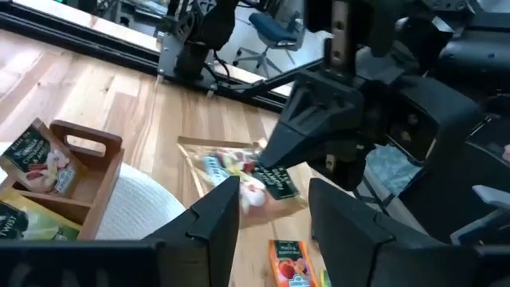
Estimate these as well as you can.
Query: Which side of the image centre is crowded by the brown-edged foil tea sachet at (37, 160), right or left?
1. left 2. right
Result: 1.
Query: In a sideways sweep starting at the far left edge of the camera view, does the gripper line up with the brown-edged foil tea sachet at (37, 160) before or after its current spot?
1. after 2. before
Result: 2.
